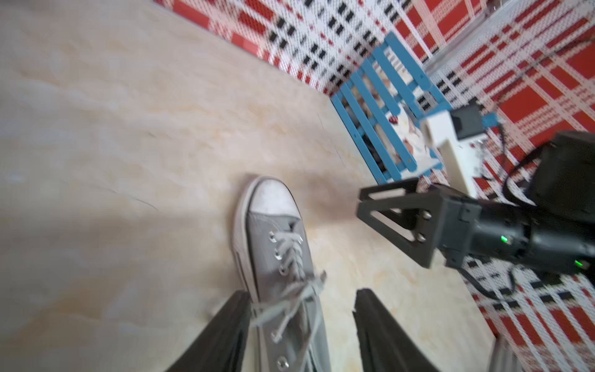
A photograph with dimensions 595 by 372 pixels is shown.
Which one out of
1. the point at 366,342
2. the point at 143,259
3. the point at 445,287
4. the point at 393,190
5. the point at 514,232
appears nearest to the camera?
the point at 366,342

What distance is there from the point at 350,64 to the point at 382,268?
21.46 inches

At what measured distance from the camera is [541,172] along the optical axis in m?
0.19

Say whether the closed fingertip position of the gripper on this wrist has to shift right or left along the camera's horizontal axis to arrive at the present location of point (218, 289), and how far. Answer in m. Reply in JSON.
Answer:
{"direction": "left", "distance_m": 0.076}

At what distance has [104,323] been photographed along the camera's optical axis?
0.461 feet

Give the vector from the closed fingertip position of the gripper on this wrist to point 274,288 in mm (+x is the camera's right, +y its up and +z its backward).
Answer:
(-23, -37, -91)

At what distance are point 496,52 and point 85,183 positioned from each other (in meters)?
0.94

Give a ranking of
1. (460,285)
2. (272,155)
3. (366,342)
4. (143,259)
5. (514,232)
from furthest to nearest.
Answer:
(460,285), (272,155), (514,232), (143,259), (366,342)

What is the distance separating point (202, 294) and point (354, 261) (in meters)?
0.23

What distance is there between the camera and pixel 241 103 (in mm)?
351

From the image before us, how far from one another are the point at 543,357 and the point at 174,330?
0.84 meters

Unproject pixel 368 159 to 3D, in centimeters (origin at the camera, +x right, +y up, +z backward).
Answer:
(17.8, 6.0, -55.3)

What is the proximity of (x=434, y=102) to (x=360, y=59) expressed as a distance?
30.9 centimetres

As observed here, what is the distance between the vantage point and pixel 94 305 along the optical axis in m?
0.14

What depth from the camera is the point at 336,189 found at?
0.41 meters

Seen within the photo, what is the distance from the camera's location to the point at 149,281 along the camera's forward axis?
0.17 metres

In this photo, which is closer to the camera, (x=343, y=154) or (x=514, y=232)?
(x=514, y=232)

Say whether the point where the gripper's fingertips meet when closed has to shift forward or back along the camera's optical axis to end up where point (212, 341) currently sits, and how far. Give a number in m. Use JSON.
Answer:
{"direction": "back", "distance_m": 0.031}

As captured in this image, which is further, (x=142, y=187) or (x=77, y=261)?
(x=142, y=187)

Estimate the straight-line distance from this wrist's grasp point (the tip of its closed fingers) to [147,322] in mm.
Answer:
135

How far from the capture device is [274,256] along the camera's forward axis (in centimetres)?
20.1

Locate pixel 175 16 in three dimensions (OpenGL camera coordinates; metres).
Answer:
(-0.213, 0.265, -0.355)

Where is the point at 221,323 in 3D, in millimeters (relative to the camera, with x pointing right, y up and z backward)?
(-27, -45, -72)

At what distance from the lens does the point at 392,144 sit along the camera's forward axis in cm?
51.1

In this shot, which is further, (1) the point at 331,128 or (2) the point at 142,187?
(1) the point at 331,128

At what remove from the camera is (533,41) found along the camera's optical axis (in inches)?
22.01

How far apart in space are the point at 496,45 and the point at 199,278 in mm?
914
